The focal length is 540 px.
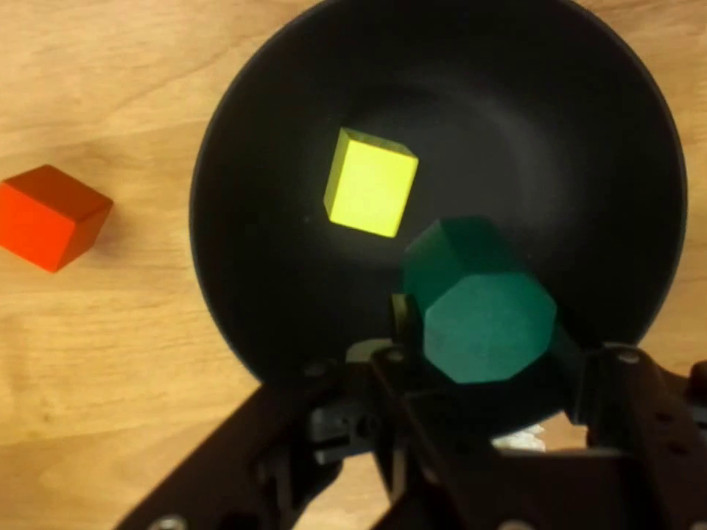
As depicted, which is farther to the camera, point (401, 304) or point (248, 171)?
point (248, 171)

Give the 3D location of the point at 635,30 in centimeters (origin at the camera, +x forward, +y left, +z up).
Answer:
(21.7, -11.6, 9.6)

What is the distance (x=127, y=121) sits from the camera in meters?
0.244

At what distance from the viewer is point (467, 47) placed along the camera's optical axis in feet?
0.664

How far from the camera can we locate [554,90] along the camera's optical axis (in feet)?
0.666

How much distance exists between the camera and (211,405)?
29.9cm

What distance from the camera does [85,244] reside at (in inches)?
9.93

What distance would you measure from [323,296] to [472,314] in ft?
0.364

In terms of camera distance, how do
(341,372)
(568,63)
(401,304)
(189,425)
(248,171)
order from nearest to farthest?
(341,372), (401,304), (568,63), (248,171), (189,425)

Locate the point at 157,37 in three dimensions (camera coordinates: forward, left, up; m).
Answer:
(0.230, 0.081, 0.095)

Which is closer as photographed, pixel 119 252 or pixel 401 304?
pixel 401 304

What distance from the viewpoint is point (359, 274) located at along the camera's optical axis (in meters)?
0.253

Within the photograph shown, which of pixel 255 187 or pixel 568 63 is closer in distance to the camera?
pixel 568 63

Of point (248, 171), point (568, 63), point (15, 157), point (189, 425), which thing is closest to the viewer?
point (568, 63)

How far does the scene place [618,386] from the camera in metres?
0.108

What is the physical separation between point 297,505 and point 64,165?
0.210 metres

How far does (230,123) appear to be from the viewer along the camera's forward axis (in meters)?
0.179

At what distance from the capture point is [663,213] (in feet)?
0.604

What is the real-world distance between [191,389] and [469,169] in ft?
0.611

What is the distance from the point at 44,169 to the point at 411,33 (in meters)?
0.172

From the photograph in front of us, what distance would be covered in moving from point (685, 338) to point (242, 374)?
0.230 meters

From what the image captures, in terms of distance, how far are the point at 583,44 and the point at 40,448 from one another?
341 mm

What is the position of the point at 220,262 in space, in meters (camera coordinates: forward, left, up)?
(0.204, 0.049, 0.001)
